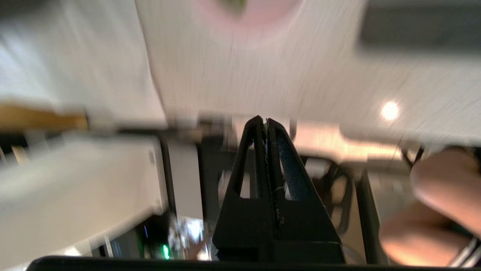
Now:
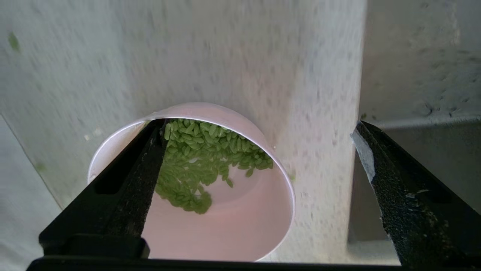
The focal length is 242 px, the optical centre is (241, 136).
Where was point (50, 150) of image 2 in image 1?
out of view
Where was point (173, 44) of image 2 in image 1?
out of view
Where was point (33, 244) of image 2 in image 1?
[100, 4]
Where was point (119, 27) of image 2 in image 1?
out of view
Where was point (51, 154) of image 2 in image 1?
out of view
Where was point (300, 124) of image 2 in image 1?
out of view
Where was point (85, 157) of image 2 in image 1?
out of view
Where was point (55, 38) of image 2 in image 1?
out of view
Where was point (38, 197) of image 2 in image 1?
out of view
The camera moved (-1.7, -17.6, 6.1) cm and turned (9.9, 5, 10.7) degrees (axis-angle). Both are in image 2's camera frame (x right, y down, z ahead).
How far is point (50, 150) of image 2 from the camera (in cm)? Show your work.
In image 1: out of view, so can't triangulate
Estimated depth ~ 18.1 cm
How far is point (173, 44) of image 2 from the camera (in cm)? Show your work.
In image 1: out of view, so can't triangulate
Estimated depth ~ 14.4 cm
